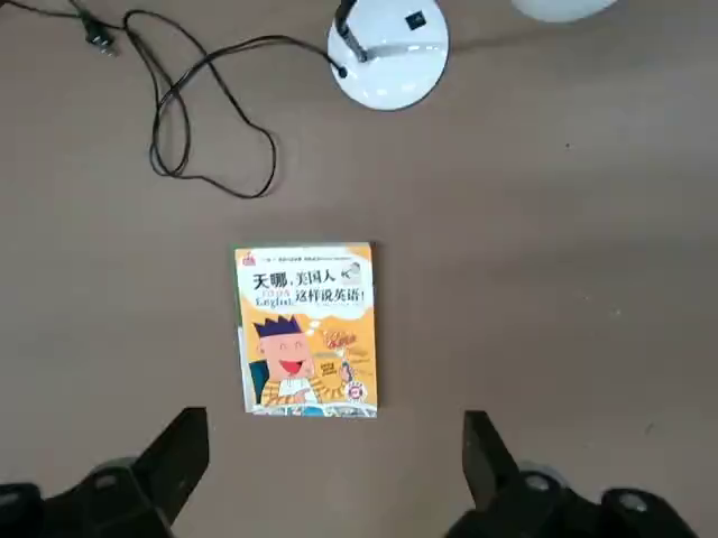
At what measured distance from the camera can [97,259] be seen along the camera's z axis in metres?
0.600

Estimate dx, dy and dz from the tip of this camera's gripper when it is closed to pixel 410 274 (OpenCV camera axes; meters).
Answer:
(0.072, -0.052, 0.411)

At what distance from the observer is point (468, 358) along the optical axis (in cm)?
58.5

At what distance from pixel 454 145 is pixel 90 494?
1.680ft

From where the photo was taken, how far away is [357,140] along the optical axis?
0.537 meters

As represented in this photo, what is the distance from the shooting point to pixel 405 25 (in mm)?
494

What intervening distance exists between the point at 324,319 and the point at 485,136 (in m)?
0.302

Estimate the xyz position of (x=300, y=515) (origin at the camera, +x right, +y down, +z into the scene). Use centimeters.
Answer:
(-9.3, 36.8, 66.2)

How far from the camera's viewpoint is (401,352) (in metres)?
0.591

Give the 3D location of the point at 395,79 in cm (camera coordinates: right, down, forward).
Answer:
(4.0, -23.0, 50.9)

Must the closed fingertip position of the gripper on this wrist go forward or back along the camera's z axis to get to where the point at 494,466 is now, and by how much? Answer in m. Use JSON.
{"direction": "back", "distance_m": 0.050}

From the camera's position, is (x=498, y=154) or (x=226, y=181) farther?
(x=226, y=181)

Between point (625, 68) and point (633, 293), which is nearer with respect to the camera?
point (625, 68)

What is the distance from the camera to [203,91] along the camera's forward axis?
540 mm

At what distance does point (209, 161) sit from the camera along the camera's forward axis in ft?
1.832

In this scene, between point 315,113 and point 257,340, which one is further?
point 257,340

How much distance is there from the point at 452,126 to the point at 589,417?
0.430 meters

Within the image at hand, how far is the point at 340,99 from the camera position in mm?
528

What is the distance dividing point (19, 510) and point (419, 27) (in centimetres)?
54.1

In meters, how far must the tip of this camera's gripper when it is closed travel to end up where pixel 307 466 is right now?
0.543

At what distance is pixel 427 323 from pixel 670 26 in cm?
43.7

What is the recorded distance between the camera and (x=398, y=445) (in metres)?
0.621

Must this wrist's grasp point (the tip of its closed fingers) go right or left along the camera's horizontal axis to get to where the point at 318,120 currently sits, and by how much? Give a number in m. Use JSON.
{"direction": "left", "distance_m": 0.045}

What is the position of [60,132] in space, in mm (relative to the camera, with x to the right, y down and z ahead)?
(-396, -187, 567)

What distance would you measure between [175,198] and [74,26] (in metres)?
0.239
